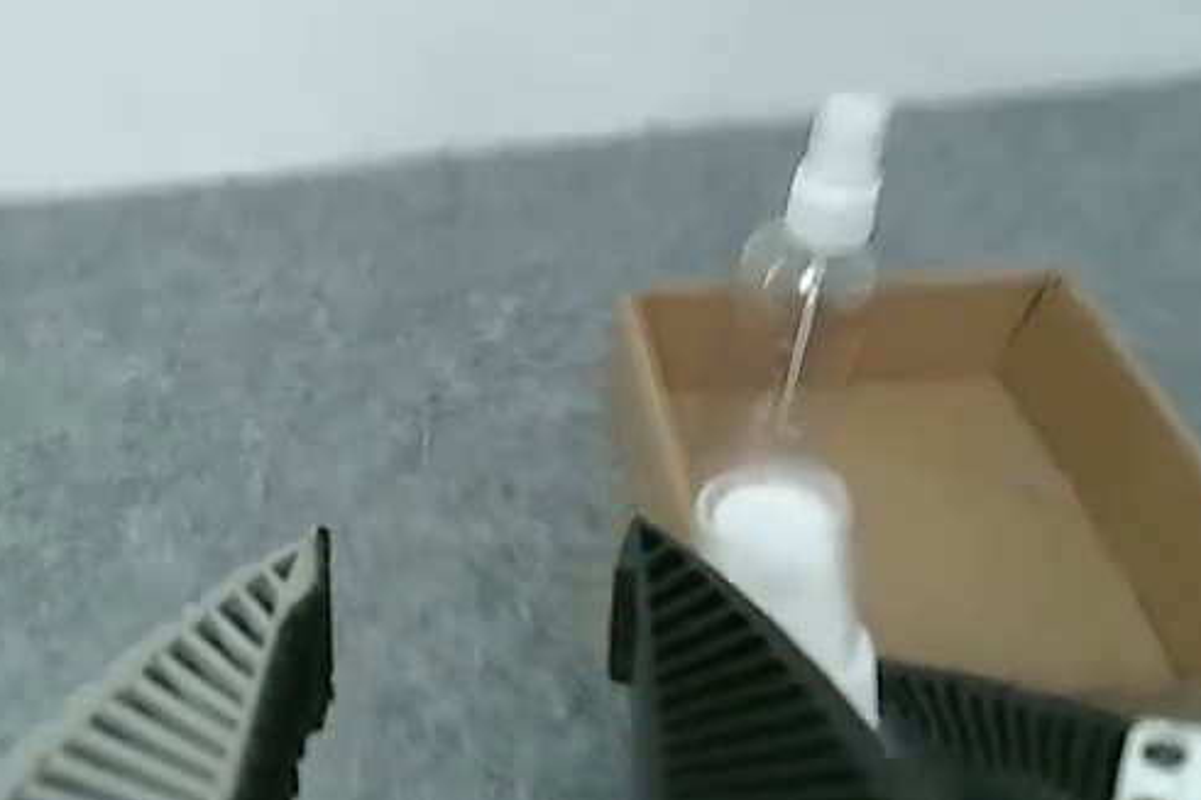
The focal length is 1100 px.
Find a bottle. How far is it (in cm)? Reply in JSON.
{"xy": [805, 270], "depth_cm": 32.0}
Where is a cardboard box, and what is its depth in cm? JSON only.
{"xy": [1045, 532], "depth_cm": 37.0}
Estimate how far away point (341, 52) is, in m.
0.485
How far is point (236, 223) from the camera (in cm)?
49.2
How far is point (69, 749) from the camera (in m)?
0.090
